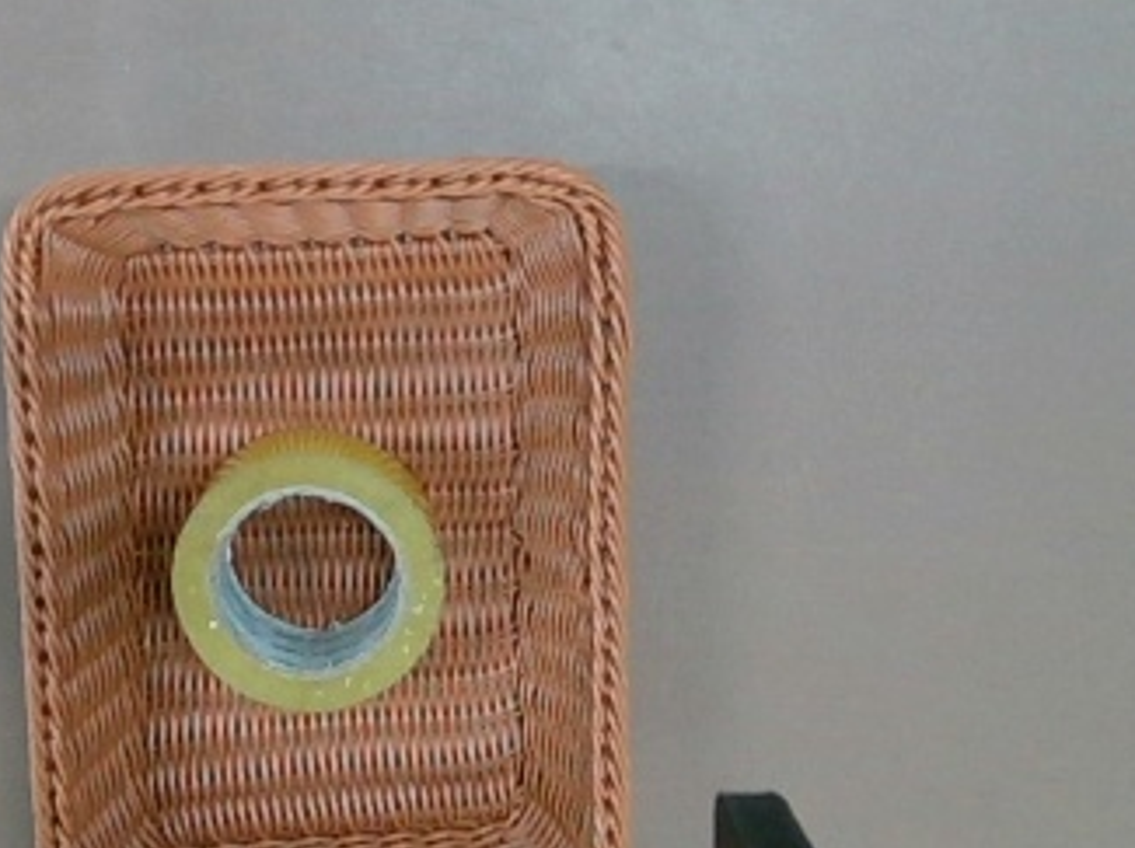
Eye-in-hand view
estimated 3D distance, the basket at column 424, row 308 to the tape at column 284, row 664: 16 centimeters
